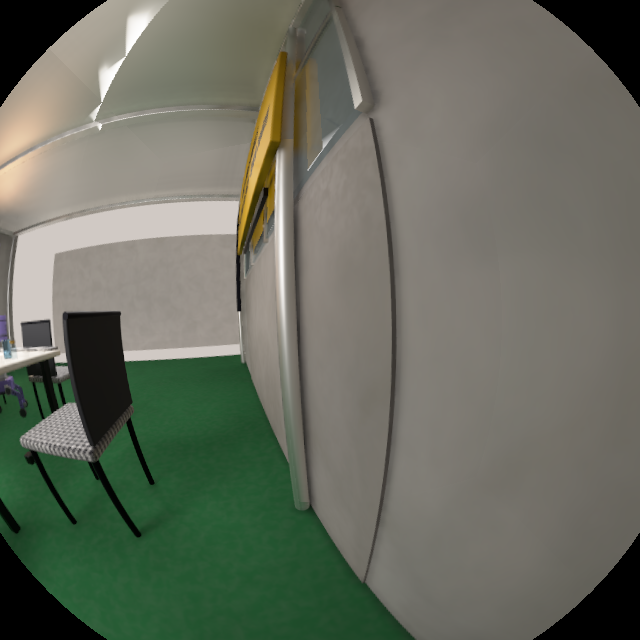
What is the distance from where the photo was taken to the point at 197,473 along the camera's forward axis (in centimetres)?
100.6

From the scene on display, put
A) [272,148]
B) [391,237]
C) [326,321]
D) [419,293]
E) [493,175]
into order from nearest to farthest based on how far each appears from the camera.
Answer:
[493,175], [419,293], [391,237], [326,321], [272,148]

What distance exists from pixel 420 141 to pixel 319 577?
1188 millimetres

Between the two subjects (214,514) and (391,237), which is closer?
(391,237)

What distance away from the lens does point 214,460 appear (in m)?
1.162

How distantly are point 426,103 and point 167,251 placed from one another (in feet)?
21.940

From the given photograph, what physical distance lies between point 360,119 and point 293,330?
651 mm

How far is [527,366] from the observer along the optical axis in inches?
6.31

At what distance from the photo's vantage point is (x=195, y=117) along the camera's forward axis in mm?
1544

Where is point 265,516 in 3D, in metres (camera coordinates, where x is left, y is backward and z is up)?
(0.246, -0.761, -0.889)

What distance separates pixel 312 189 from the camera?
61.7cm

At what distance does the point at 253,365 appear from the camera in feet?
8.232

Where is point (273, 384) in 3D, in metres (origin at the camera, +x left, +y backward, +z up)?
(0.287, -1.372, -0.398)

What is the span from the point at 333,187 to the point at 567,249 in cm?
49.7

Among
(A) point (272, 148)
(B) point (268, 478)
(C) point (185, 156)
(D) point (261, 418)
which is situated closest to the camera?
(A) point (272, 148)

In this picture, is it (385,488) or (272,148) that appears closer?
(385,488)

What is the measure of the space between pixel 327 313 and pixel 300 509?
927mm

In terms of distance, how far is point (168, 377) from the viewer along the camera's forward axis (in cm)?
282.3

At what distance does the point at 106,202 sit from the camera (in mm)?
2526

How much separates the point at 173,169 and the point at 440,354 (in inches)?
151.24

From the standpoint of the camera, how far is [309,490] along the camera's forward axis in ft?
2.789

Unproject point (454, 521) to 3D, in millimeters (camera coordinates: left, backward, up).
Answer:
(-200, -209, -300)

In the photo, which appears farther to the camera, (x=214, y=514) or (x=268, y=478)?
(x=268, y=478)
